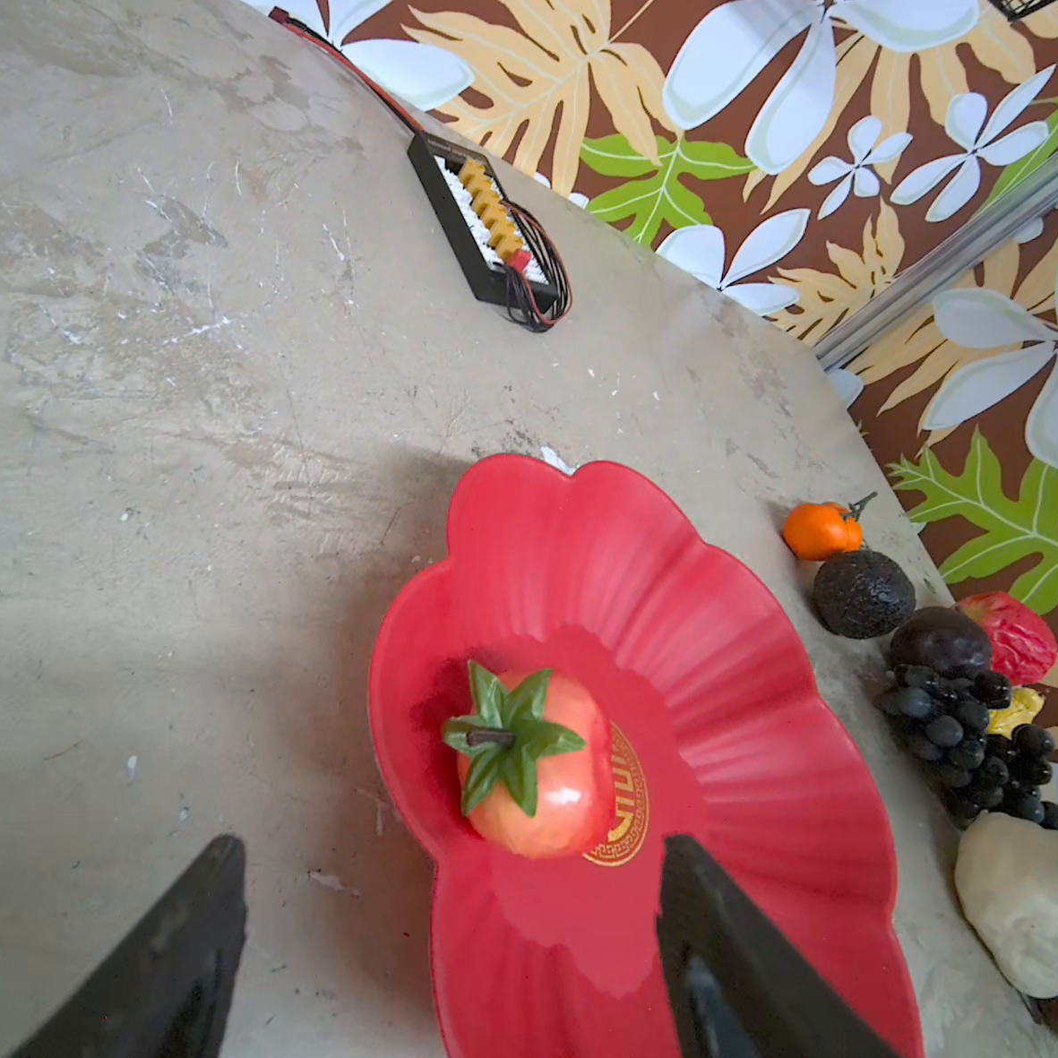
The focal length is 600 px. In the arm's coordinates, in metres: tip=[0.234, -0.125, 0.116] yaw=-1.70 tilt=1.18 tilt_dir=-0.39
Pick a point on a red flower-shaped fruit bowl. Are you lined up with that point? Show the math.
Red flower-shaped fruit bowl: pixel (580, 580)
Where the gripper would land if lowered vertically: (242, 941)
Gap right in the image ≈ 0.128 m
Gap up in the image ≈ 0.141 m
Image right, in the arm's axes = (cos(yaw), sin(yaw)) = (cos(-1.70), sin(-1.70)) = (-0.129, -0.992)
Image up, in the arm's axes = (-sin(yaw), cos(yaw)) = (0.992, -0.129)
Move = gap right * image right + gap up * image up = 0.128 * (-0.129, -0.992) + 0.141 * (0.992, -0.129) = (0.123, -0.145) m
Target = tip + move = (0.234, -0.125) + (0.123, -0.145) = (0.357, -0.270) m
Distance to move = sqrt(0.123^2 + (-0.145)^2) = 0.190 m
Lined up (within 0.02 m)? 0.190 >= 0.02, so no
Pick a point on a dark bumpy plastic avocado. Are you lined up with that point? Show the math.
Dark bumpy plastic avocado: pixel (866, 602)
Where the gripper would land if lowered vertically: (242, 941)
Gap right in the image ≈ 0.369 m
Gap up in the image ≈ 0.188 m
Image right, in the arm's axes = (cos(yaw), sin(yaw)) = (cos(-1.70), sin(-1.70)) = (-0.129, -0.992)
Image up, in the arm's axes = (-sin(yaw), cos(yaw)) = (0.992, -0.129)
Move = gap right * image right + gap up * image up = 0.369 * (-0.129, -0.992) + 0.188 * (0.992, -0.129) = (0.139, -0.390) m
Target = tip + move = (0.234, -0.125) + (0.139, -0.390) = (0.373, -0.515) m
Distance to move = sqrt(0.139^2 + (-0.390)^2) = 0.414 m
Lined up (within 0.02 m)? 0.414 >= 0.02, so no
